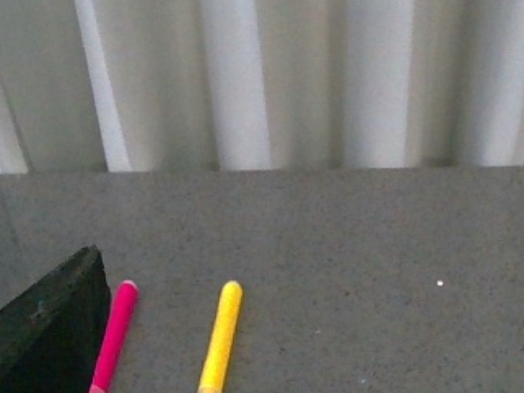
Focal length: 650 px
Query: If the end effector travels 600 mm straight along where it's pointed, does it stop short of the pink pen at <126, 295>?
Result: no
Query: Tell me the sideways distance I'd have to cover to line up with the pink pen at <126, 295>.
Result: 15.0 cm to the left
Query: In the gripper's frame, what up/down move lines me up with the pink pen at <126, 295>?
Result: 29.3 cm down
